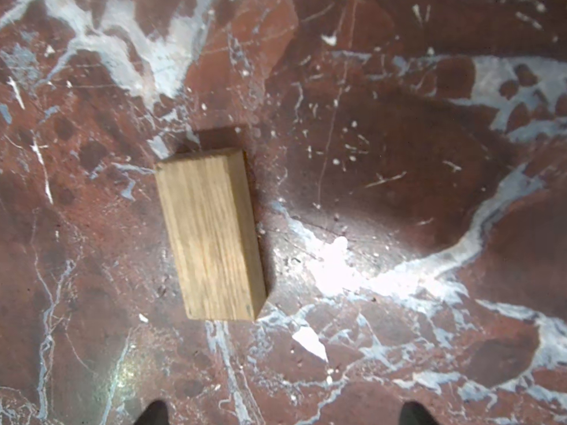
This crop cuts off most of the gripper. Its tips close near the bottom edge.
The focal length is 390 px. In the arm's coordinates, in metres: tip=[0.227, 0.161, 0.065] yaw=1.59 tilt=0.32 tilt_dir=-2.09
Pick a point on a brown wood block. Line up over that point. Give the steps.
Brown wood block: at (210, 234)
Going straight down, the gripper lands at: (328, 287)
Offset right in the picture ≈ -0.042 m
Offset up in the picture ≈ 0.021 m
Picture right, in the arm's axes = (cos(yaw), sin(yaw)) = (cos(1.59), sin(1.59)) = (-0.019, 1.000)
Picture up, in the arm's axes = (-sin(yaw), cos(yaw)) = (-1.000, -0.019)
Move = offset right · picture right + offset up · picture up = -0.042 · (-0.019, 1.000) + 0.021 · (-1.000, -0.019) = (-0.020, -0.042) m
Target = tip + move = (0.227, 0.161) + (-0.020, -0.042) = (0.207, 0.119) m
Length of the move = √((-0.020)² + (-0.042)²) = 0.047 m
Lined up already (within 0.02 m)? 0.047 ≥ 0.02, so no
